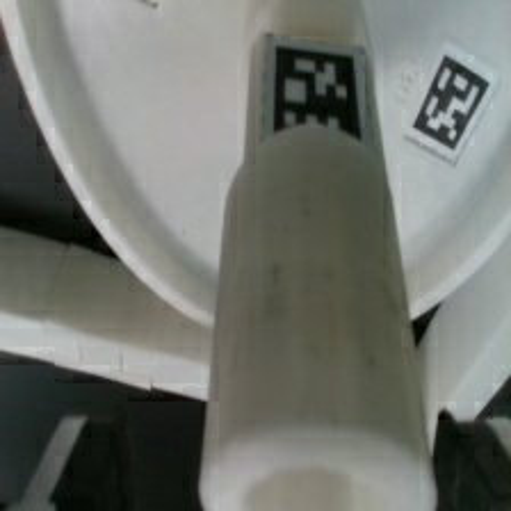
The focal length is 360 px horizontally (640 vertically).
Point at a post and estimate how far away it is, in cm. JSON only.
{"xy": [309, 297], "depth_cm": 6.2}
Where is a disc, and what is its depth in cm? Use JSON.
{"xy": [160, 138], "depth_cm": 15.5}
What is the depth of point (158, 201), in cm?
17.0
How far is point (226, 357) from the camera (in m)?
0.066
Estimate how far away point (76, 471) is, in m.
0.070
